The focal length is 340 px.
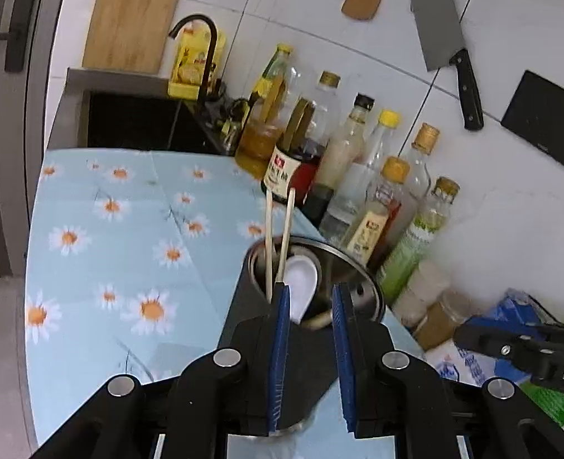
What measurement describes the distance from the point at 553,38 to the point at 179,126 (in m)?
1.009

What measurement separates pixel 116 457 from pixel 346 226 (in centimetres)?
53.3

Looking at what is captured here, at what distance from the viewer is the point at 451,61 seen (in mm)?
421

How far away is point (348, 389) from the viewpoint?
0.079 m

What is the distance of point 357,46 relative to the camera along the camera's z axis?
591 millimetres

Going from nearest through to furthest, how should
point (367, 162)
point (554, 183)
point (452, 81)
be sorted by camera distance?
1. point (554, 183)
2. point (452, 81)
3. point (367, 162)

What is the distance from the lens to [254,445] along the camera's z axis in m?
0.272

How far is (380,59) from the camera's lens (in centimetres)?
55.1

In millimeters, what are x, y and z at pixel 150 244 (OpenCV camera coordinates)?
(-180, 22, 448)

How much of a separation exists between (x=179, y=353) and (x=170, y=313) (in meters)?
0.054

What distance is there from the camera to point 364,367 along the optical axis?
0.081 meters

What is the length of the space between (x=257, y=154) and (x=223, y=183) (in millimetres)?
105

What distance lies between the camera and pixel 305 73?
25.28 inches

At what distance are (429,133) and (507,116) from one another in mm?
117

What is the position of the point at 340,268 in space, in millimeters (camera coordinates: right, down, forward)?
(49, 33, 284)

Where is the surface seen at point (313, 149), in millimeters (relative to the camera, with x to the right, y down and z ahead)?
(56, -144, 611)

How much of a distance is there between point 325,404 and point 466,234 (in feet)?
1.002

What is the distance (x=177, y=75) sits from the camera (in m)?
0.973

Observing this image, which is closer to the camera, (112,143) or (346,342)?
(346,342)

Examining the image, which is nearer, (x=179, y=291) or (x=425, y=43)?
(x=179, y=291)

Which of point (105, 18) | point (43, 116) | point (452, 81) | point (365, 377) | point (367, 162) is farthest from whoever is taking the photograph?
point (43, 116)

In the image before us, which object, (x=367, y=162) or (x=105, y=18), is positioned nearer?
(x=367, y=162)

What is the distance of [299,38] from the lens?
0.743 m
